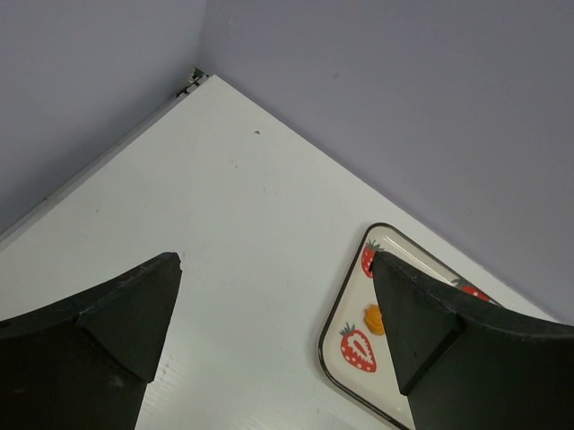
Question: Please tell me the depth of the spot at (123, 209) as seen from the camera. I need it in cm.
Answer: ~42.3 cm

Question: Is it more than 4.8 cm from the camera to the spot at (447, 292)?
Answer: yes

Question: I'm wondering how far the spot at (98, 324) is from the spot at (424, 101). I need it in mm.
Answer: ~478 mm

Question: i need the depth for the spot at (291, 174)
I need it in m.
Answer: ~0.549 m

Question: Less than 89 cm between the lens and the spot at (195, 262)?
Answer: yes

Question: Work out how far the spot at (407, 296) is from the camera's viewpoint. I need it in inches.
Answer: ~4.3 in

